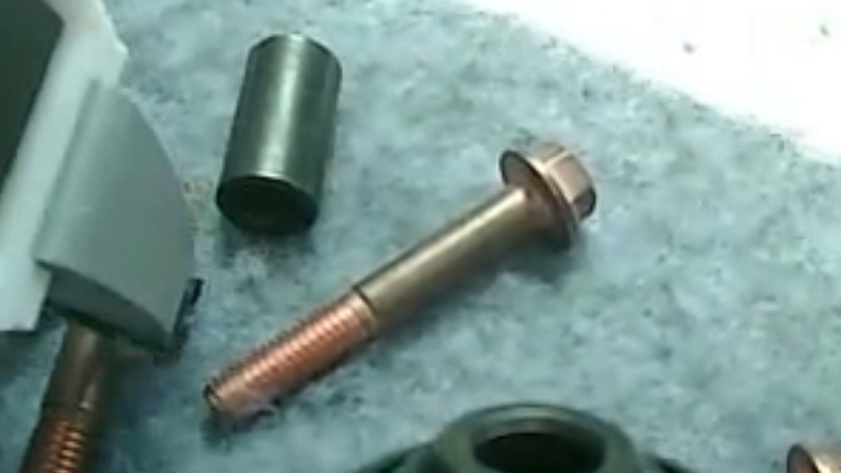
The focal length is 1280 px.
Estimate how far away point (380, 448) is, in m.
0.209
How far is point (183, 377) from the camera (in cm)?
21.3
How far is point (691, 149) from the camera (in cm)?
25.2
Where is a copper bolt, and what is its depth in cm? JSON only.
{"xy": [548, 198], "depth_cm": 22.6}
